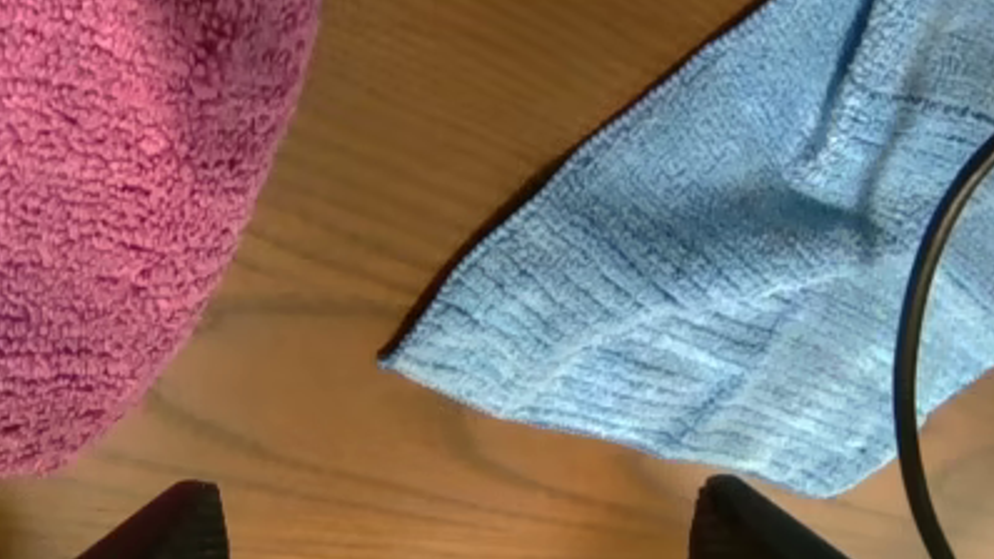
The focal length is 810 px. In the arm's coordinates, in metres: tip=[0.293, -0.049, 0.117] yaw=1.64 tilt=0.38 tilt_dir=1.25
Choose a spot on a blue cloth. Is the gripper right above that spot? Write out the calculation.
Blue cloth: pixel (663, 318)
Where the gripper would land: (254, 87)
Offset right in the image ≈ 0.131 m
Offset up in the image ≈ -0.106 m
Image right, in the arm's axes = (cos(yaw), sin(yaw)) = (cos(1.64), sin(1.64)) = (-0.069, 0.998)
Image up, in the arm's axes = (-sin(yaw), cos(yaw)) = (-0.998, -0.069)
Move = offset right · image right + offset up · image up = 0.131 · (-0.069, 0.998) + (-0.106) · (-0.998, -0.069) = (0.097, 0.138) m
Goal = tip + move = (0.293, -0.049) + (0.097, 0.138) = (0.390, 0.089) m
Distance to move = √(0.097² + 0.138²) = 0.169 m
Lined up (within 0.02 m)? 0.169 ≥ 0.02, so no
